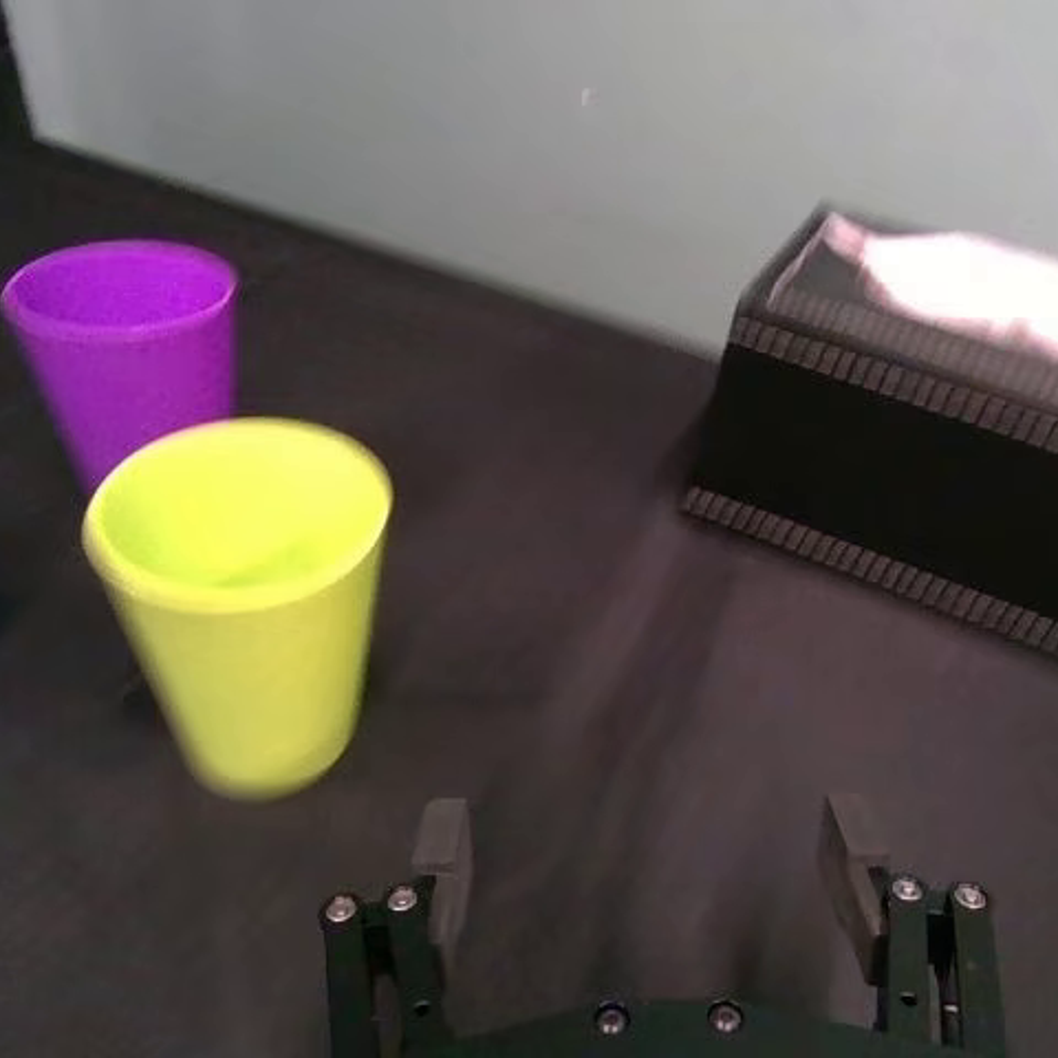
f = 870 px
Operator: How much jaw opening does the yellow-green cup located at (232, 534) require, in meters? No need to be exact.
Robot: 0.06 meters
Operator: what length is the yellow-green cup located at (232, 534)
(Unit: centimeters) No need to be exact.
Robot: 10 centimeters
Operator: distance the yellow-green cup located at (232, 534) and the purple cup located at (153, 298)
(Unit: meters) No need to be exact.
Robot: 0.12 meters
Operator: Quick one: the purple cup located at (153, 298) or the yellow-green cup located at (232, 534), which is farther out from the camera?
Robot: the purple cup
